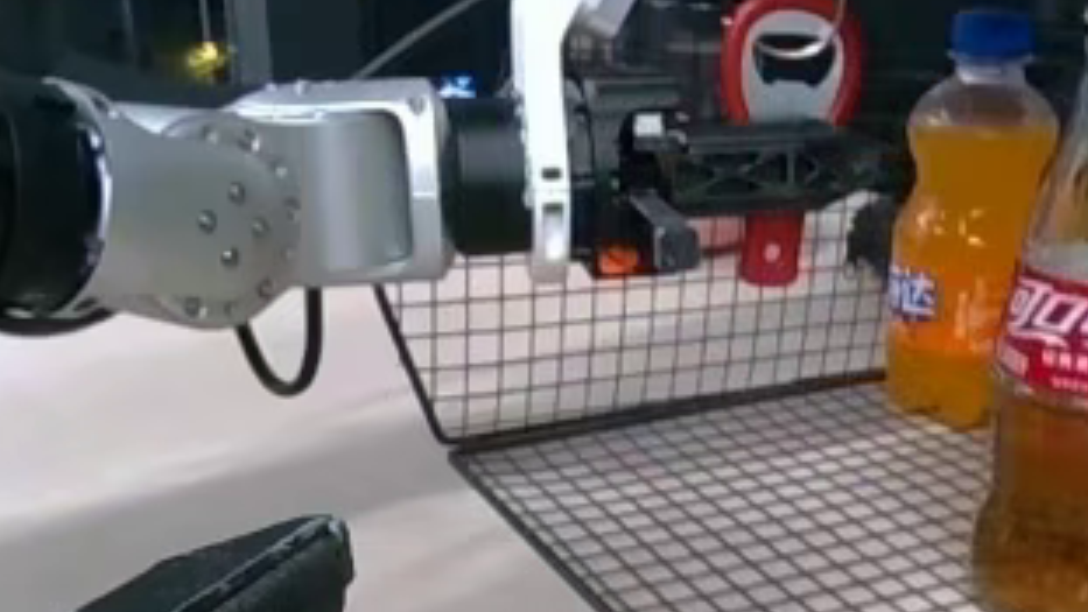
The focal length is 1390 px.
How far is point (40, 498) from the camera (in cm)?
46.2
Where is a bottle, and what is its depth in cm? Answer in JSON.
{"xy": [984, 127], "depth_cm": 50.6}
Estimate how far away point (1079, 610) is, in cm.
38.9
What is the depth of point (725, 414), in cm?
54.9
